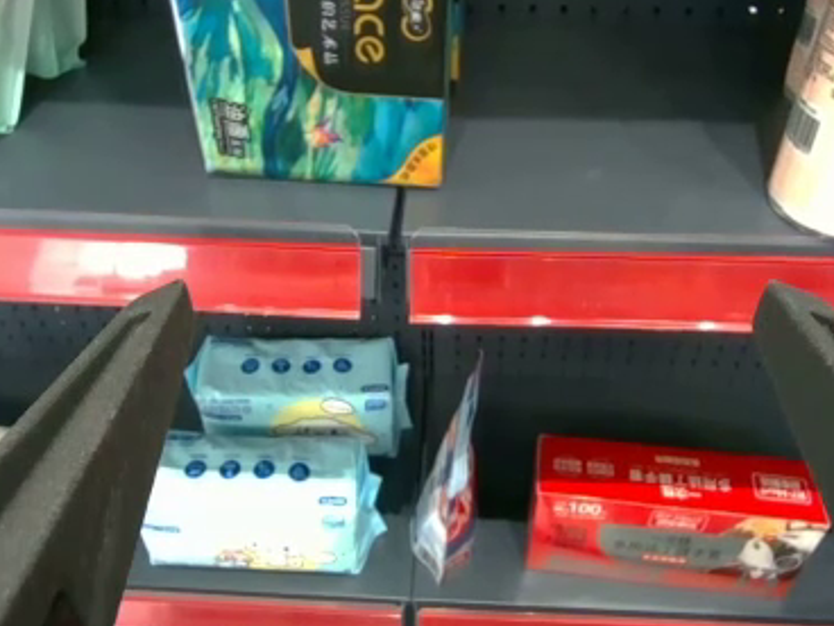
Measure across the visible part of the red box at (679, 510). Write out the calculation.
Real size ≈ 11.8 cm
Edge pixels: (674, 577), (685, 450)
Size in the image = sqrt((685 - 674)^2 + (577 - 450)^2) = 127 px
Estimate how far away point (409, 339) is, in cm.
75.9
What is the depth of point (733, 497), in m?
0.625
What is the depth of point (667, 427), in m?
0.793
